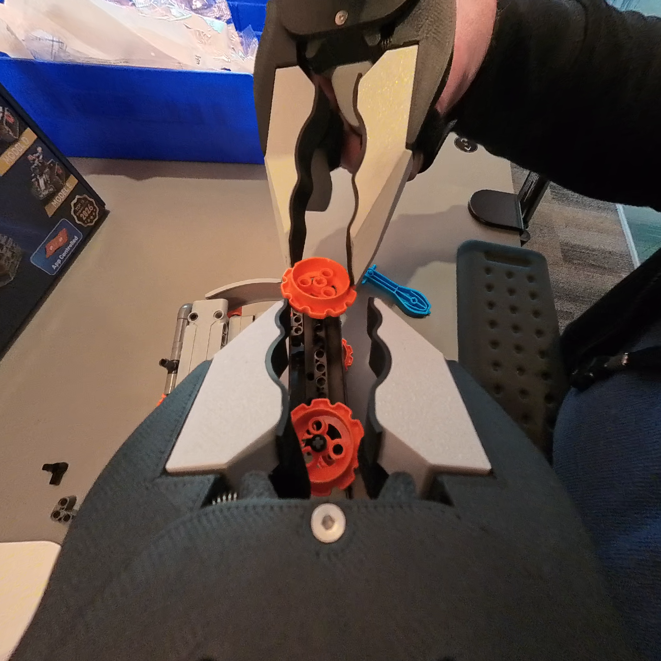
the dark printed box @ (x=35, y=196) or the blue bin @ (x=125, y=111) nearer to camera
the dark printed box
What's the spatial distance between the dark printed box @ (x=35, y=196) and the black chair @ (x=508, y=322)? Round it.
18 in
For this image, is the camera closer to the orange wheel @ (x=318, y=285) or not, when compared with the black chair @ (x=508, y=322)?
yes
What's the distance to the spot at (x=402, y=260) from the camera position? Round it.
13 in
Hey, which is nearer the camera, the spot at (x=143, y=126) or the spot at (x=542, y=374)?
the spot at (x=542, y=374)
